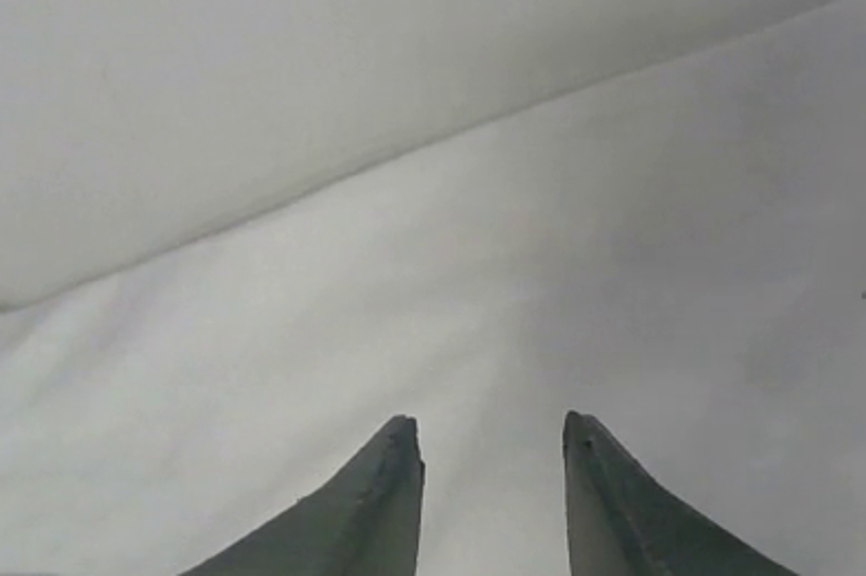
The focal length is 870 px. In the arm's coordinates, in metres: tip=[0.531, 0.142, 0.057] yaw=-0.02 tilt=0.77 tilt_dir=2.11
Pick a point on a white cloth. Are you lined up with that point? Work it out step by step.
White cloth: at (825, 251)
Where the gripper would land, going straight down: (584, 367)
Error right in the image: about 0.046 m
Error up in the image: about 0.028 m
Image right, in the arm's axes = (cos(yaw), sin(yaw)) = (cos(-0.02), sin(-0.02)) = (1.000, -0.020)
Image up, in the arm's axes = (-sin(yaw), cos(yaw)) = (0.020, 1.000)
Move = error right * image right + error up * image up = 0.046 * (1.000, -0.020) + 0.028 * (0.020, 1.000) = (0.047, 0.027) m
New position = tip + move = (0.531, 0.142) + (0.047, 0.027) = (0.578, 0.169) m
Length of the move = sqrt(0.047^2 + 0.027^2) = 0.054 m
Lined up (within 0.02 m)? 0.054 >= 0.02, so no
